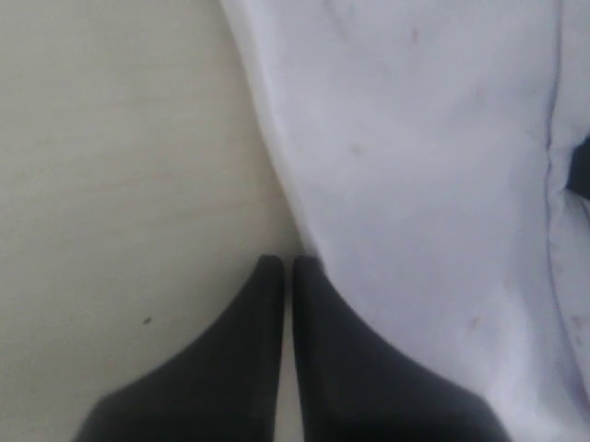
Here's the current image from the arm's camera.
Looking through the camera, pixel column 230, row 350 is about 7 centimetres away.
The direct distance between pixel column 159, row 145 and pixel column 344, row 112 works out to 5 centimetres.
Comparing pixel column 120, row 359 and pixel column 225, row 315, the more distant object is pixel column 120, row 359.
In terms of distance to the camera, between pixel column 159, row 145 and pixel column 344, row 112 the larger belongs to pixel column 344, row 112.
Pixel column 76, row 318 is at a depth of 10 centimetres.
